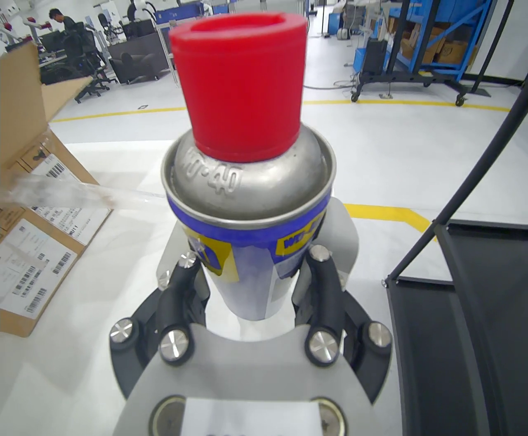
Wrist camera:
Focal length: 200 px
How far should the jaws open to grab the red cap at pixel column 241, row 65? Answer: ~3.2 cm.
I want to know how far the red cap at pixel column 241, row 65 is from the camera. Answer: ~4.3 cm.
